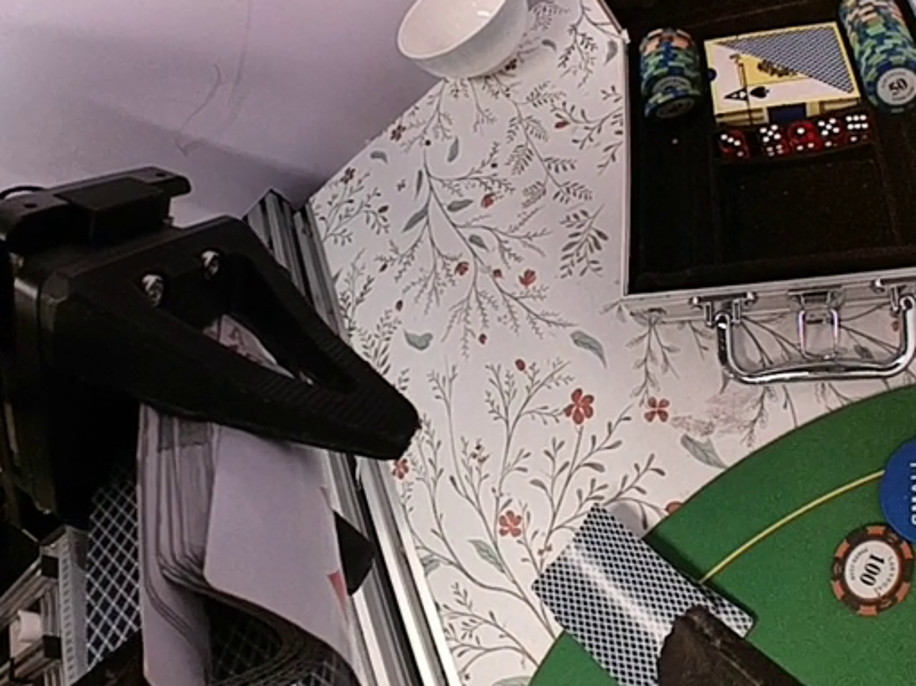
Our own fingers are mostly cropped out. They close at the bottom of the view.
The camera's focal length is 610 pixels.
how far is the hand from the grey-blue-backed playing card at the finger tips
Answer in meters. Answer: 0.22
